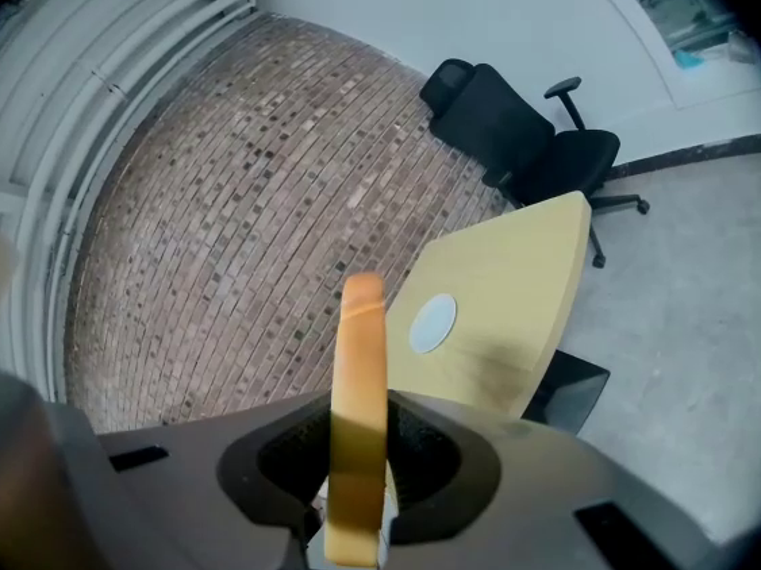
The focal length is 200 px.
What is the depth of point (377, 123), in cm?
90.2
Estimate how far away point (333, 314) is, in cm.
97.6
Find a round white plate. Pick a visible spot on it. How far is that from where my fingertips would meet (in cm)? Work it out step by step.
Where the fingertips would meet: at (348, 391), depth: about 10.7 cm
Round white plate: at (431, 323), depth: about 48.0 cm
Ahead = object depth - fingertip depth = 48.0 - 10.7 = 37.3 cm
Right of the fingertips: about 18.1 cm
Down from the fingertips: about 1.6 cm
Straight-line distance = sqrt(ahead^2 + right^2 + down^2) = sqrt(37.3^2 + 18.1^2 + 1.6^2) = 41.5 cm
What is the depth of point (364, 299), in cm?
10.9
